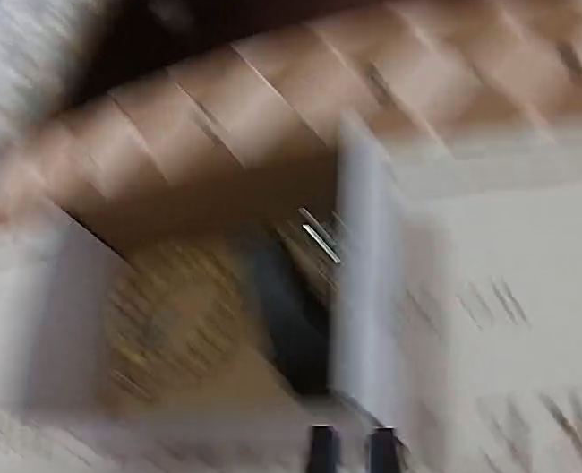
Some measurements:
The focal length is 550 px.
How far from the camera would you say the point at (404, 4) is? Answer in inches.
42.3
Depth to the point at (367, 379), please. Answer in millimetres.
173
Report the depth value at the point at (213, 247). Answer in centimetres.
31.3
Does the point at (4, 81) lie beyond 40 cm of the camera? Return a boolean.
true
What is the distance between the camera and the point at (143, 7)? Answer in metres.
1.528
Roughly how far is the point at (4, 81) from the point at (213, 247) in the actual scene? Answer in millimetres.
474
